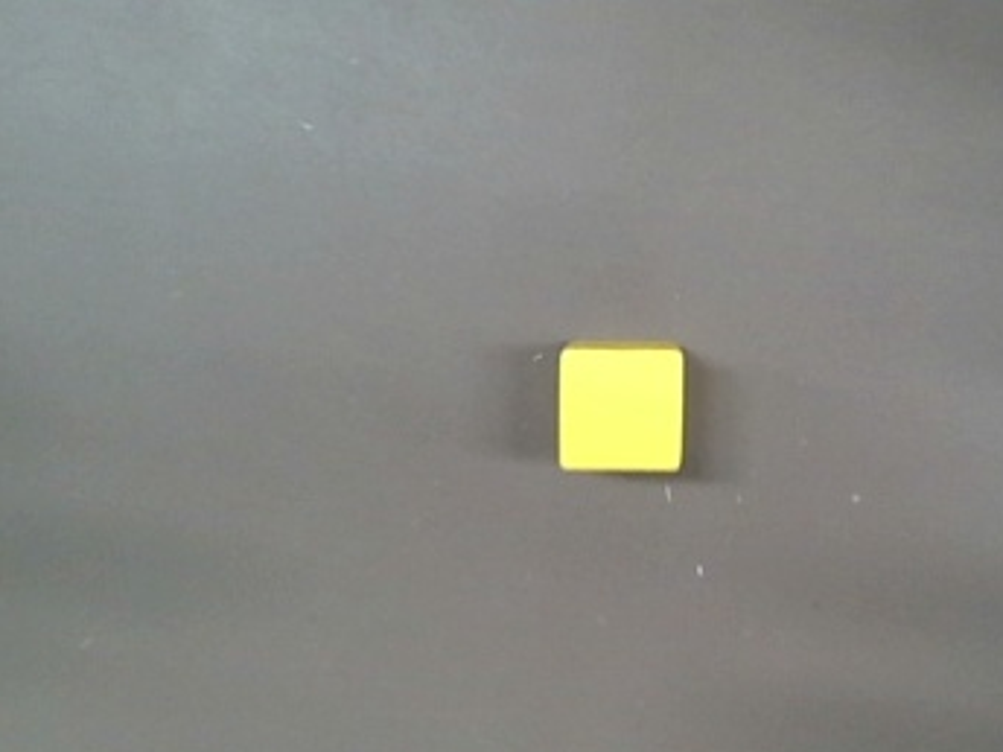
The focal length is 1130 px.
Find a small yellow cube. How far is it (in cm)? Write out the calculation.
Location: (622, 389)
Edge pixels: (622, 345), (622, 470)
Span in pixels = 470 − 345 = 125 px
True span ≈ 5.1 cm
Depth = focal length × true span ÷ span in pixels = 1130 × 5.1 ÷ 125 = 46.1 cm
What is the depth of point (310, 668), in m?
0.526
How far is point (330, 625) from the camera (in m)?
0.523
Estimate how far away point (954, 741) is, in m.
0.525
